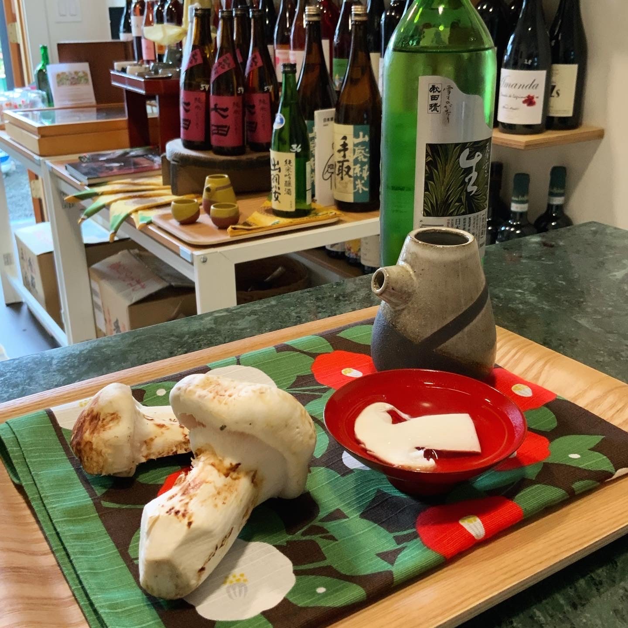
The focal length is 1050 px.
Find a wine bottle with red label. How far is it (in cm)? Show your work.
Location: (226, 93)
Edges: (224, 8), (228, 154)
Apparent size = √((228 − 224)² + (154 − 8)²) = 146 px
True size ≈ 29.6 cm
Distance from the camera = focal length × true size / apparent size = 1050 × 29.6 / 146 = 212.9 cm
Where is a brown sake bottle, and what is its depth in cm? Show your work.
Location: (358, 128)
Edges: (356, 211), (360, 5)
Apparent size = √((360 − 356)² + (211 − 5)²) = 206 px
True size ≈ 38.8 cm
Distance from the camera = focal length × true size / apparent size = 1050 × 38.8 / 206 = 197.8 cm
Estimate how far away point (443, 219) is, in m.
1.37
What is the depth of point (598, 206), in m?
2.08
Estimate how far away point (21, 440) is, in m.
1.22
